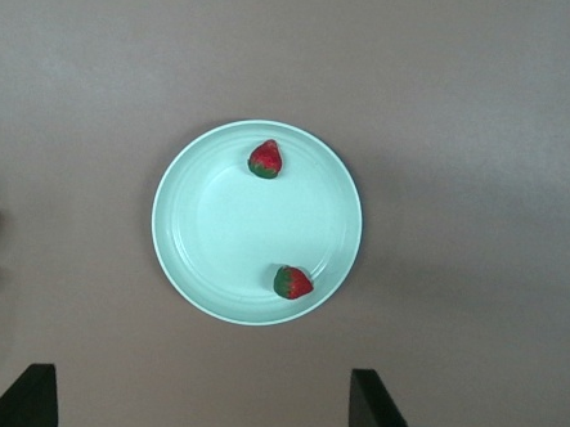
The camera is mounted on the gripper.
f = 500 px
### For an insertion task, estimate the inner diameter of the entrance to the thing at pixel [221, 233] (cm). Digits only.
18.9

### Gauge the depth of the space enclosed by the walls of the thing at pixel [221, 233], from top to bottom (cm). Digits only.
2.0

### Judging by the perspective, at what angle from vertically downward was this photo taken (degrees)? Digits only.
11

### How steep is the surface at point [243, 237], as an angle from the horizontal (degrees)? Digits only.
1

